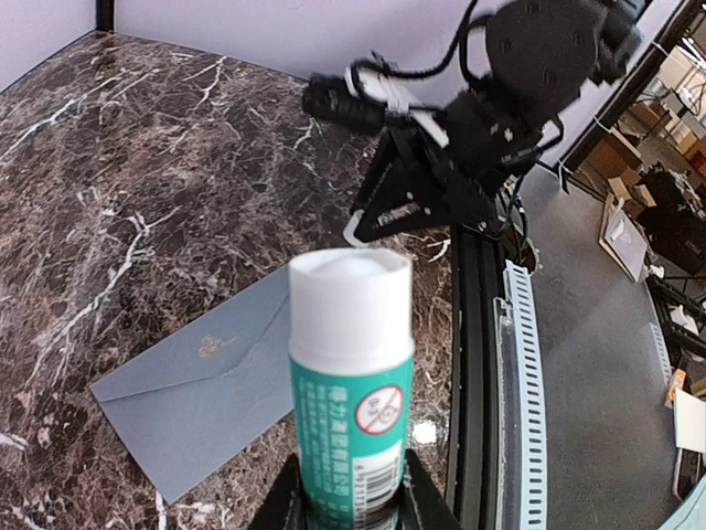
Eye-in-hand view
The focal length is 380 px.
<question>How much is the width of the white cap seen at column 351, row 293? Round it. Tell me briefly.</question>
<answer>roughly 2 centimeters</answer>
<question>farther from camera: the envelope seen at column 192, row 400 or the white cap seen at column 351, row 293? Tell me briefly.</question>
<answer>That's the envelope.</answer>
<question>Distance of the glue stick seen at column 351, row 347 from the lens? Round it. Tell me briefly.</question>
<answer>Looks like 6 centimeters.</answer>
<question>How far are the white cap seen at column 351, row 293 and the glue stick seen at column 351, row 347 from each other? Round it. Tell me briefly.</question>
<answer>1 centimeter</answer>
